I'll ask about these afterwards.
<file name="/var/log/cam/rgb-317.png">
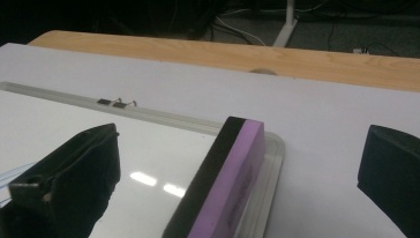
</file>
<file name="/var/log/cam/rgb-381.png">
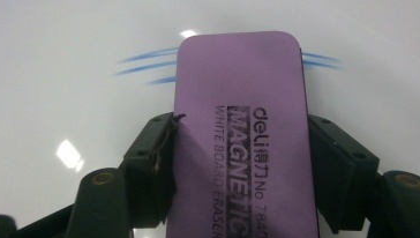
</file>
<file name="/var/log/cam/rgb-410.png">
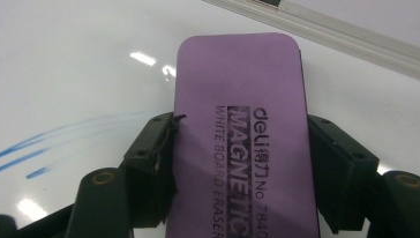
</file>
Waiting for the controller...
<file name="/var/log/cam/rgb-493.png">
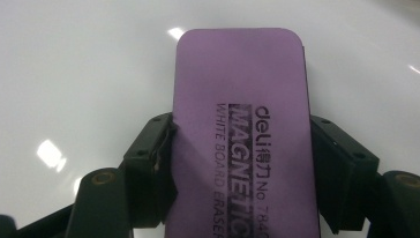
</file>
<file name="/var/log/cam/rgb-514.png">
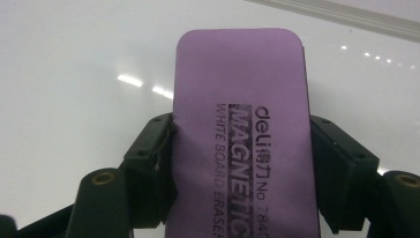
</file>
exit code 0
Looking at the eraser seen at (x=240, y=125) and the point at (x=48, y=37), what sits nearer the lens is the eraser seen at (x=240, y=125).
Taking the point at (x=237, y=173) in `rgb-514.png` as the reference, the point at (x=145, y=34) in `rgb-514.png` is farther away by 111 millimetres.
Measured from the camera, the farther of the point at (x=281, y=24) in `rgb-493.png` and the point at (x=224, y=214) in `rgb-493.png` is the point at (x=281, y=24) in `rgb-493.png`.
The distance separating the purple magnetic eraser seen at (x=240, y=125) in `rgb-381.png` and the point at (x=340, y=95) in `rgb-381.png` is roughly 66 millimetres.
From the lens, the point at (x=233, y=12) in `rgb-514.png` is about 195 millimetres away.
